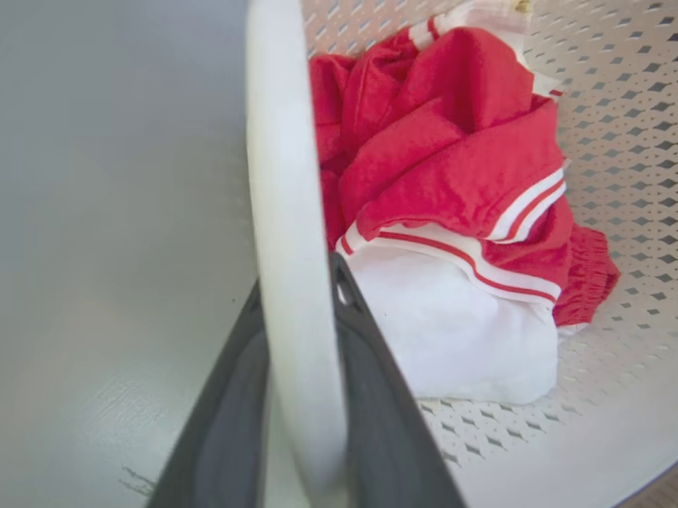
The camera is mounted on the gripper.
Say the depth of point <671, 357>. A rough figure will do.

19cm

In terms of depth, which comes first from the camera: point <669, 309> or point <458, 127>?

point <458, 127>

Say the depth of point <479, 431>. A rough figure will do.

17cm

